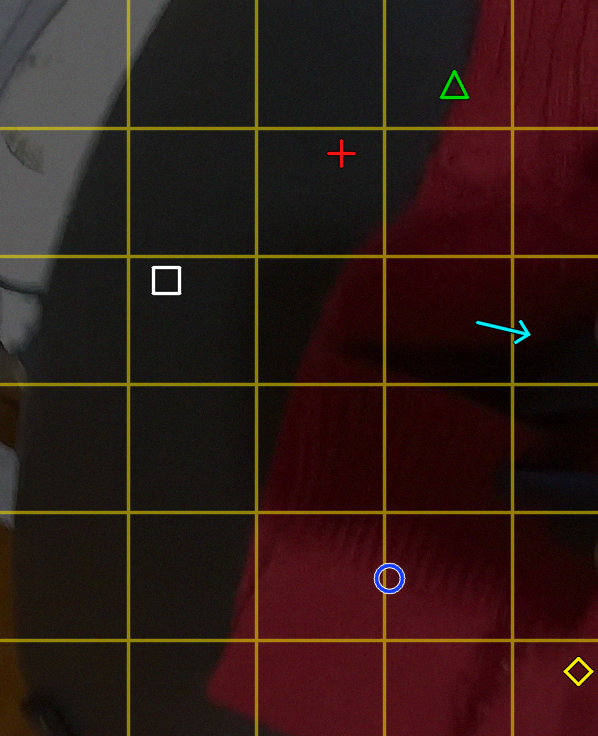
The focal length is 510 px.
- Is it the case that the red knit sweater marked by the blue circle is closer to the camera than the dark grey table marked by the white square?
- yes
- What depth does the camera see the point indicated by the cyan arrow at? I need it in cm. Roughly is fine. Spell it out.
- eleven centimetres
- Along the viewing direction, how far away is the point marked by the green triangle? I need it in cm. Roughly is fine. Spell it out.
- eleven centimetres
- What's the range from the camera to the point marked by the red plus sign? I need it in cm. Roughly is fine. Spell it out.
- thirteen centimetres
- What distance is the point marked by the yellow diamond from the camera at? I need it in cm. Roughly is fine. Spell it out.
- eleven centimetres
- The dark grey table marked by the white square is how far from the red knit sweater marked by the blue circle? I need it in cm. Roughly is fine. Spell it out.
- twelve centimetres
